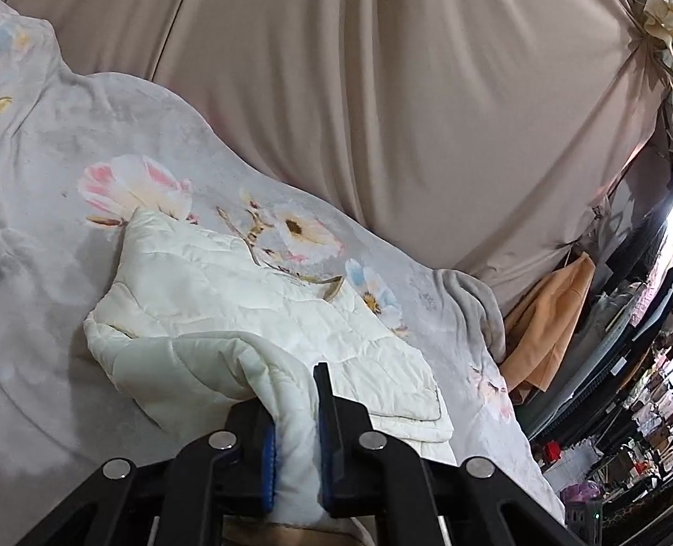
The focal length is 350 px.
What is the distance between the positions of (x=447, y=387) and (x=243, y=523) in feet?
2.221

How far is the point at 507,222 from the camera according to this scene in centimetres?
93.9

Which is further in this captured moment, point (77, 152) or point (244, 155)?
point (244, 155)

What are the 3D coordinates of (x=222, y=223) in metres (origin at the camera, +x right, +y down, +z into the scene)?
(-0.180, -0.080, 0.532)

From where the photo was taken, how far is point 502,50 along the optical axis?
1.864ft

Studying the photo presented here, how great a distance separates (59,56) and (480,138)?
906 mm

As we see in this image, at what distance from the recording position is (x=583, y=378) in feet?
3.060

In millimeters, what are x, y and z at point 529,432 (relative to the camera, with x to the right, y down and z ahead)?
(721, 561, 1029)

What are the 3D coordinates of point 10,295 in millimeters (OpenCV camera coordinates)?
(-273, 16, 198)

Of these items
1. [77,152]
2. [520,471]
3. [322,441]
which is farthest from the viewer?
[520,471]

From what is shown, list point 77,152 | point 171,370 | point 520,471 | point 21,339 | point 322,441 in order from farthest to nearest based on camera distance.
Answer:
point 520,471 → point 77,152 → point 21,339 → point 171,370 → point 322,441

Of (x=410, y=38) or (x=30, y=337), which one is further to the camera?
(x=410, y=38)

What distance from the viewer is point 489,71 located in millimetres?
602

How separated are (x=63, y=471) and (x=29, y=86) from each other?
547 mm

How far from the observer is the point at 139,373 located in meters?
0.111

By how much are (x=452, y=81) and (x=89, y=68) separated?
731 mm

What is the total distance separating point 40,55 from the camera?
1.065 feet

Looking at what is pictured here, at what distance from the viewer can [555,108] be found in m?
0.681

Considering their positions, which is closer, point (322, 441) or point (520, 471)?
point (322, 441)

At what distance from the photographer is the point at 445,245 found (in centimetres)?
97.6

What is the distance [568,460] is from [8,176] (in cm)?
419.6

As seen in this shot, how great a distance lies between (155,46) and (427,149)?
0.605 meters

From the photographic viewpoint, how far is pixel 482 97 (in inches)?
25.55
